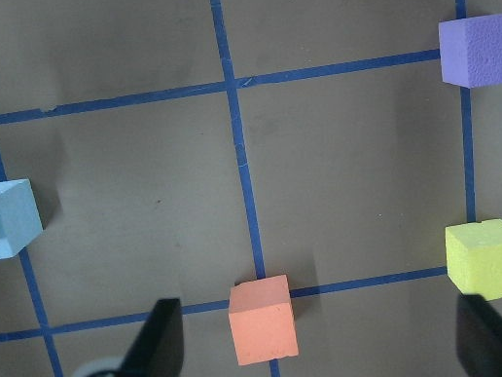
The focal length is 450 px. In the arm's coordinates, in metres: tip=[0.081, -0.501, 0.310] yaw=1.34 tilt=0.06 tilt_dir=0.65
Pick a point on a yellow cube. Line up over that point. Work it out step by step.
Yellow cube: pixel (487, 252)
Going straight down, the gripper lands at: (282, 155)
Error right in the image ≈ 0.195 m
Error up in the image ≈ -0.092 m
Image right, in the arm's axes = (cos(yaw), sin(yaw)) = (cos(1.34), sin(1.34)) = (0.229, 0.973)
Image up, in the arm's axes = (-sin(yaw), cos(yaw)) = (-0.973, 0.229)
Move = error right · image right + error up · image up = 0.195 · (0.229, 0.973) + (-0.092) · (-0.973, 0.229) = (0.134, 0.169) m
Goal = tip + move = (0.081, -0.501) + (0.134, 0.169) = (0.215, -0.332) m
Distance to move = √(0.134² + 0.169²) = 0.216 m
Lined up before the move (within 0.02 m)? 0.216 ≥ 0.02, so no
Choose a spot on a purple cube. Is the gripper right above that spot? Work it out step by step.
Purple cube: pixel (487, 50)
Going straight down, the gripper lands at: (282, 155)
Error right in the image ≈ 0.179 m
Error up in the image ≈ 0.100 m
Image right, in the arm's axes = (cos(yaw), sin(yaw)) = (cos(1.34), sin(1.34)) = (0.229, 0.973)
Image up, in the arm's axes = (-sin(yaw), cos(yaw)) = (-0.973, 0.229)
Move = error right · image right + error up · image up = 0.179 · (0.229, 0.973) + 0.100 · (-0.973, 0.229) = (-0.056, 0.197) m
Goal = tip + move = (0.081, -0.501) + (-0.056, 0.197) = (0.025, -0.304) m
Distance to move = √((-0.056)² + 0.197²) = 0.205 m
Lined up (within 0.02 m)? 0.205 ≥ 0.02, so no
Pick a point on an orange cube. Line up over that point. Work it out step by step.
Orange cube: pixel (260, 306)
Going straight down, the gripper lands at: (282, 155)
Error right in the image ≈ -0.026 m
Error up in the image ≈ -0.141 m
Image right, in the arm's axes = (cos(yaw), sin(yaw)) = (cos(1.34), sin(1.34)) = (0.229, 0.973)
Image up, in the arm's axes = (-sin(yaw), cos(yaw)) = (-0.973, 0.229)
Move = error right · image right + error up · image up = -0.026 · (0.229, 0.973) + (-0.141) · (-0.973, 0.229) = (0.131, -0.058) m
Goal = tip + move = (0.081, -0.501) + (0.131, -0.058) = (0.212, -0.559) m
Distance to move = √(0.131² + (-0.058)²) = 0.143 m
Lined up before the move (within 0.02 m)? 0.143 ≥ 0.02, so no
